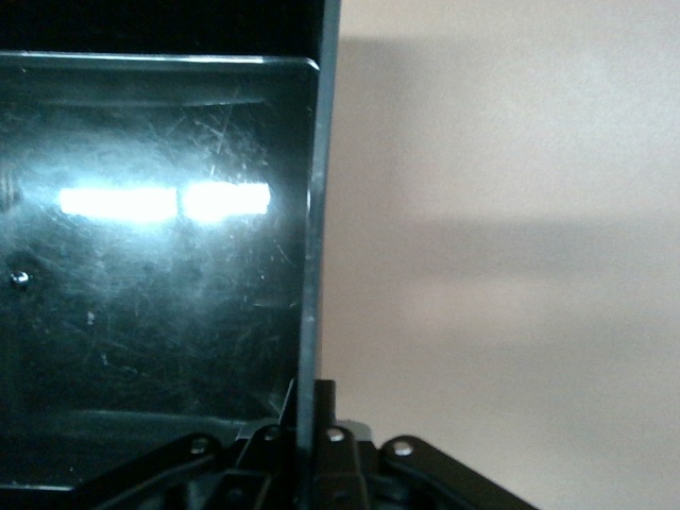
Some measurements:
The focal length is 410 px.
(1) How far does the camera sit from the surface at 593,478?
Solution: around 9.3in
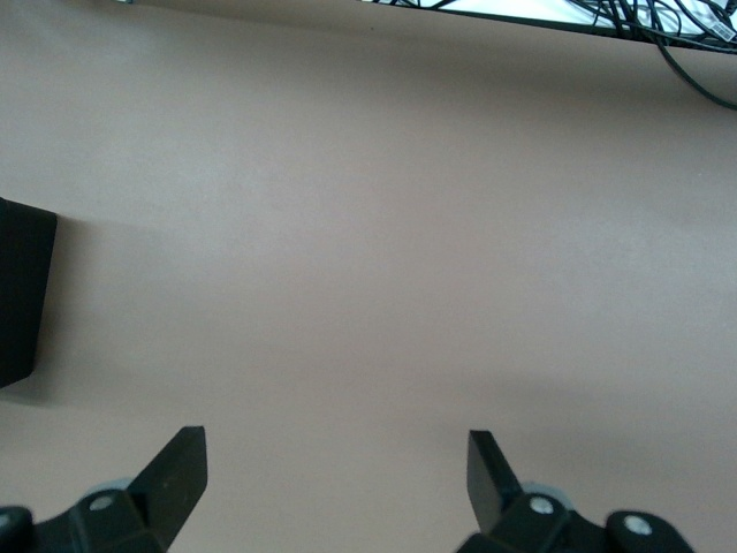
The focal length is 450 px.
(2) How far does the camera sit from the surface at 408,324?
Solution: around 22.4in
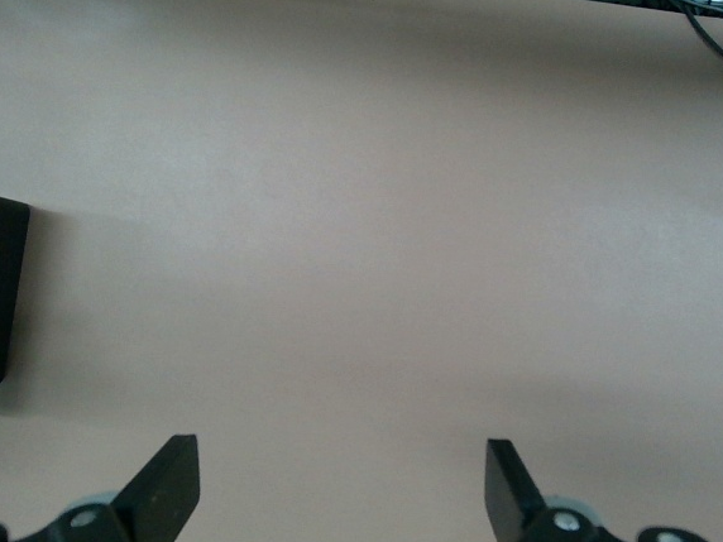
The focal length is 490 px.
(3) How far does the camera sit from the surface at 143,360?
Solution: around 23.2in
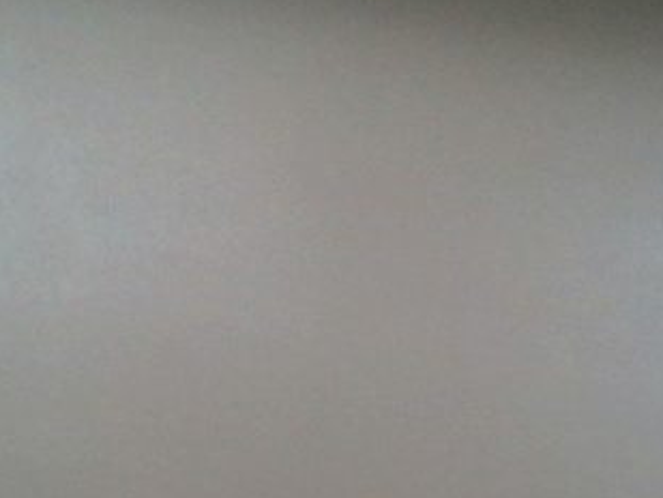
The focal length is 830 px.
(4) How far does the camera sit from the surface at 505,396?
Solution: around 22.3in
